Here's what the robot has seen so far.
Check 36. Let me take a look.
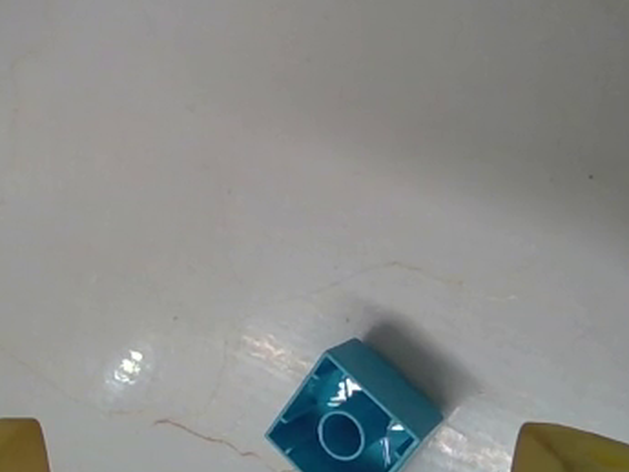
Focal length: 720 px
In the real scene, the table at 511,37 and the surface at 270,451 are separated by 13.7 cm, point to point.
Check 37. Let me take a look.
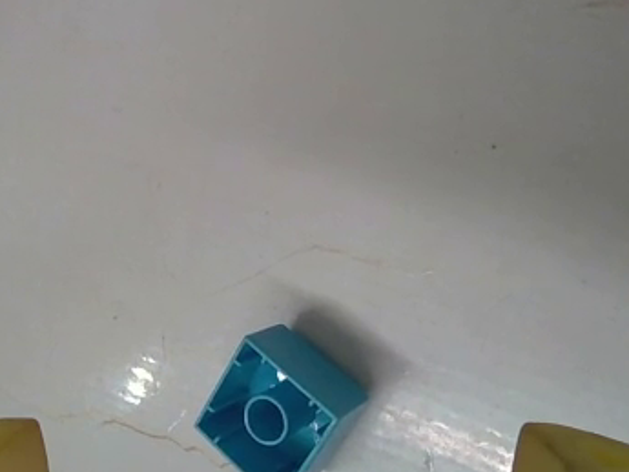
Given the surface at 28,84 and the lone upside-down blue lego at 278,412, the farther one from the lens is the surface at 28,84.
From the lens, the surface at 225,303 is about 21.2 cm away.
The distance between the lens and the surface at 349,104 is 18.9 cm.
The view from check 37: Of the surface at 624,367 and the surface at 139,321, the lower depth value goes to the surface at 624,367.
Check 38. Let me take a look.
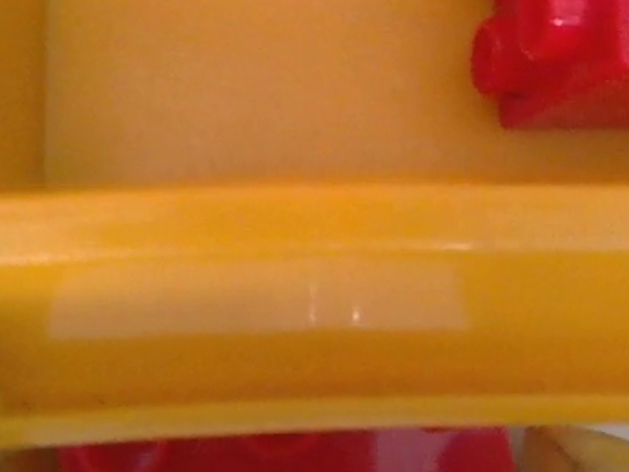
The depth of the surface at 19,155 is 8.4 cm.
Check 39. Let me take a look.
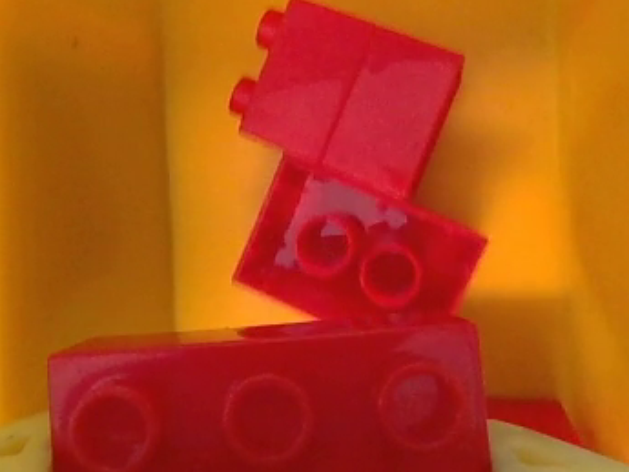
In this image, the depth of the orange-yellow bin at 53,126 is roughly 13.3 cm.
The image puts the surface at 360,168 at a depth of 14.6 cm.
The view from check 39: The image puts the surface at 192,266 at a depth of 18.7 cm.
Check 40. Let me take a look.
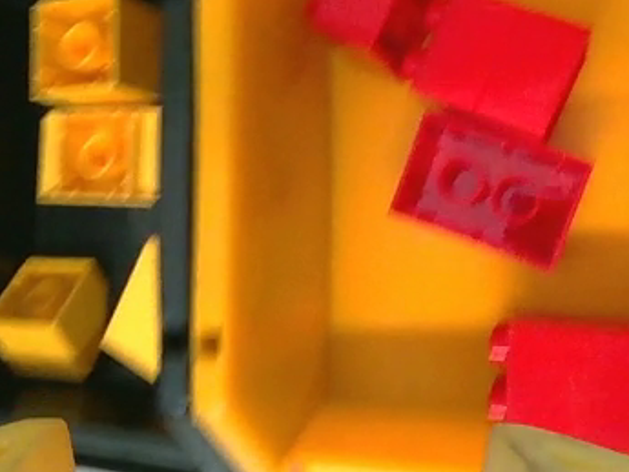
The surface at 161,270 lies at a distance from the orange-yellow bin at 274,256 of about 3.3 cm.
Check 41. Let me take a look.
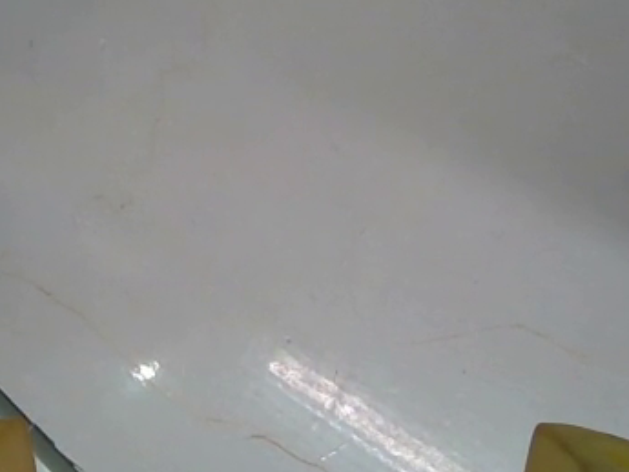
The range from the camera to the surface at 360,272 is 23.7 cm.
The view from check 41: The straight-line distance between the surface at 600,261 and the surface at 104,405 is 19.7 cm.
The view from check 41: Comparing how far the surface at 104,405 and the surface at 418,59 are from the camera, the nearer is the surface at 418,59.
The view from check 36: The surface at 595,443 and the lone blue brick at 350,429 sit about 10.6 cm from each other.
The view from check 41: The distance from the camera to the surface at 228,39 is 26.9 cm.
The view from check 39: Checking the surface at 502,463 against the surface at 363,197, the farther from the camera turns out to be the surface at 363,197.
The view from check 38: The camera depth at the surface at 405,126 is 9.6 cm.
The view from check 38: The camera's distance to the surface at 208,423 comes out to 5.9 cm.
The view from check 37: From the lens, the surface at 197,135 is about 21.3 cm away.
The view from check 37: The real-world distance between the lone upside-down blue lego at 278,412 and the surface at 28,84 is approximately 14.7 cm.
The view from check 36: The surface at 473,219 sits 18.7 cm from the camera.
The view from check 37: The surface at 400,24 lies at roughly 18.1 cm from the camera.
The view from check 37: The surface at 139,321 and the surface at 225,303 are 3.5 cm apart.
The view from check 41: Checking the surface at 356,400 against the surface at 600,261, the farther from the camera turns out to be the surface at 356,400.
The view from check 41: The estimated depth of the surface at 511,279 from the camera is 21.2 cm.
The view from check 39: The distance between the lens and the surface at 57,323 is 13.4 cm.
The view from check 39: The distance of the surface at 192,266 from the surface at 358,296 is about 5.0 cm.
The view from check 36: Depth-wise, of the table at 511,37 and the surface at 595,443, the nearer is the surface at 595,443.
